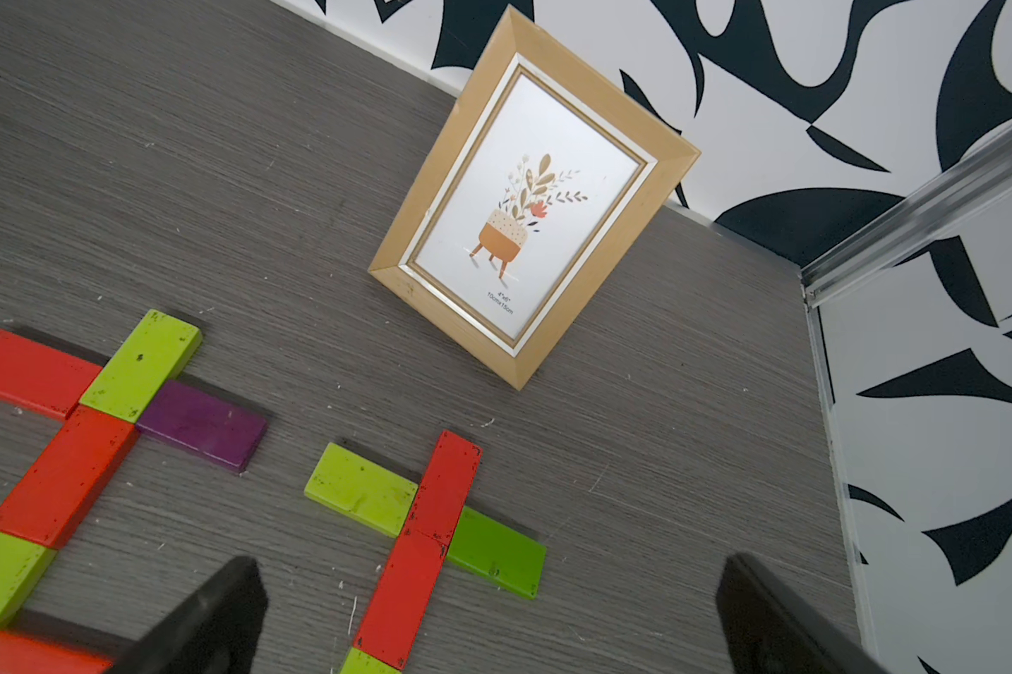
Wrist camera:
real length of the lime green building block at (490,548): 0.06 m
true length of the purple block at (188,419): 0.06 m
